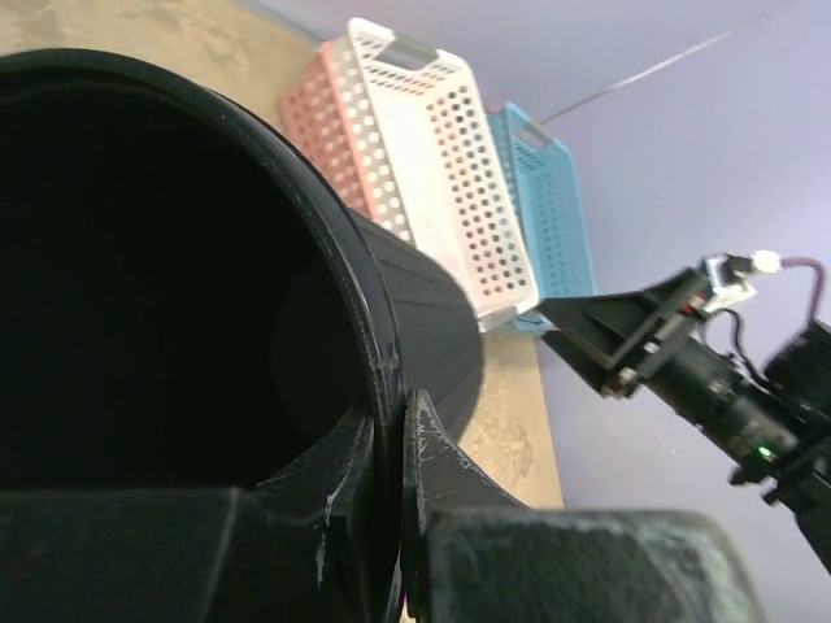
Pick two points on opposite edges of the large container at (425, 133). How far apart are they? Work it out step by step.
Actual size ~ 30.4 cm
Opposite edges: (321, 48), (526, 253)
Size in pixels = sqrt((526 - 321)**2 + (253 - 48)**2) = 290 px
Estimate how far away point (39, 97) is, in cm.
12.8
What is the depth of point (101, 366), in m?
0.18
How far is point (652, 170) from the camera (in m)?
0.78
